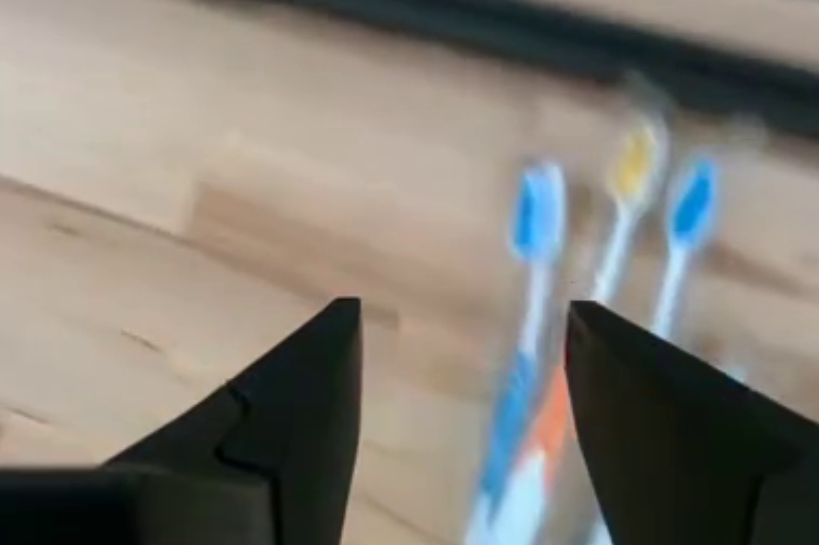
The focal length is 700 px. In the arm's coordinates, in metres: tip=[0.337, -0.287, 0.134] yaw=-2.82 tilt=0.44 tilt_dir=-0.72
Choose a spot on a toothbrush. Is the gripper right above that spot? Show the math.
Toothbrush: pixel (539, 215)
Spot straight below the gripper: (522, 266)
Offset right in the picture ≈ 0.006 m
Offset up in the picture ≈ 0.018 m
Picture right, in the arm's axes = (cos(yaw), sin(yaw)) = (cos(-2.82), sin(-2.82)) = (-0.949, -0.316)
Picture up, in the arm's axes = (-sin(yaw), cos(yaw)) = (0.316, -0.949)
Move = offset right · picture right + offset up · picture up = 0.006 · (-0.949, -0.316) + 0.018 · (0.316, -0.949) = (0.000, -0.019) m
Goal = tip + move = (0.337, -0.287) + (0.000, -0.019) = (0.337, -0.306) m
Length of the move = √(0.000² + (-0.019)²) = 0.019 m
Lined up (within 0.02 m)? 0.019 < 0.02, so yes
